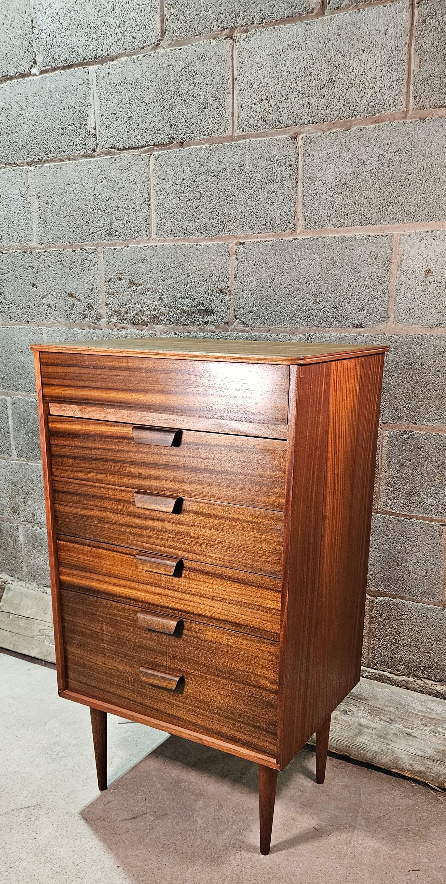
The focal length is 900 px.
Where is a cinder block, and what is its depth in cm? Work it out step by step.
Position in the image: (314, 282)
Edge pixels: (236, 285), (388, 277)
Size in the image = √((388 - 236)² + (285 - 277)²) = 152 px
Real size ≈ 38.0 cm
Depth = focal length · real size / size in the image = 900 · 38.0 / 152 = 225.0 cm
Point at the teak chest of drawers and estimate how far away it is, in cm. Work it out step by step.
Position in the image: (209, 536)
Edge pixels: (192, 342), (262, 851)
Size in the image = √((262 - 192)² + (851 - 342)²) = 514 px
Real size ≈ 107.4 cm
Depth = focal length · real size / size in the image = 900 · 107.4 / 514 = 188.1 cm
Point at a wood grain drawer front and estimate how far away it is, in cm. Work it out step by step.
Position in the image: (169, 385)
Edge pixels: (42, 375), (286, 396)
Size in the image = √((286 - 42)² + (396 - 375)²) = 245 px
Real size ≈ 49.0 cm
Depth = focal length · real size / size in the image = 900 · 49.0 / 245 = 180.0 cm
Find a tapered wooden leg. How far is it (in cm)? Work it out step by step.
Position in the image: (266, 804)
Edge pixels: (265, 856), (268, 767)
Size in the image = √((268 - 265)² + (856 - 767)²) = 89 px
Real size ≈ 18.7 cm
Depth = focal length · real size / size in the image = 900 · 18.7 / 89 = 189.1 cm
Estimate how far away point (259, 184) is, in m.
2.274
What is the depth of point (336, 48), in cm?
210.5
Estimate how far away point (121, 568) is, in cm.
196.6
